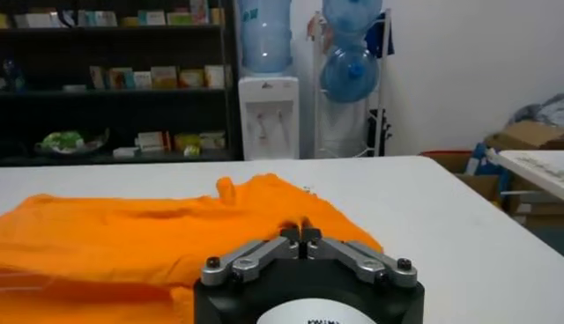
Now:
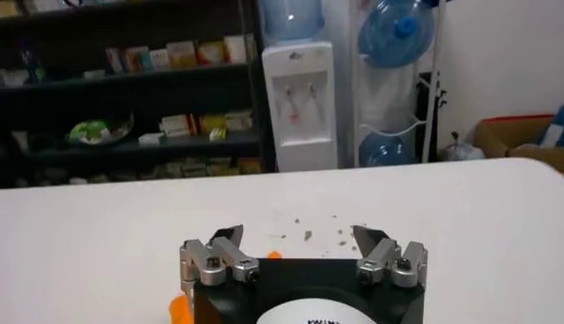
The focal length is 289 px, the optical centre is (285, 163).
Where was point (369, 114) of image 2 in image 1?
[328, 141]
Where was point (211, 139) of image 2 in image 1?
[186, 155]
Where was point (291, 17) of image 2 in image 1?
[265, 54]
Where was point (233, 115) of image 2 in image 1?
[207, 135]
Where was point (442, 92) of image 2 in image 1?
[388, 126]
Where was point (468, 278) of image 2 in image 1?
[369, 208]
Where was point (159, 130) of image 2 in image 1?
[134, 145]
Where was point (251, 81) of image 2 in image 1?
[227, 104]
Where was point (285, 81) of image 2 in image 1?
[257, 106]
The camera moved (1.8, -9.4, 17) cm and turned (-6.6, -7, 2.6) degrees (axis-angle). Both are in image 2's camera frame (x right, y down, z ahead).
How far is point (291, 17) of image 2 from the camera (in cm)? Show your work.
In image 1: (265, 54)
Lens distortion: small
Without the rotation = (265, 54) rotated by (6.6, 7, -2.6) degrees = (294, 15)
Parallax in x = 294 − 291 = 3 px, too small to triangulate
Estimated depth ≈ 123.0 cm
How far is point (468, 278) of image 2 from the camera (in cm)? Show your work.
In image 1: (369, 208)
Lens distortion: small
Without the rotation = (369, 208) rotated by (6.6, 7, -2.6) degrees = (409, 171)
Parallax in y = 171 − 278 = -107 px
Pixels from centre = 171 − 163 = 8 px
Depth = (focal length × move down − pixels from centre × move ahead) / parallax = (289 × (-9.4) − 8 × 17) / (-107) = (-2716.6 − 136) / (-107) = -2852.6 / (-107) = 26.7 cm
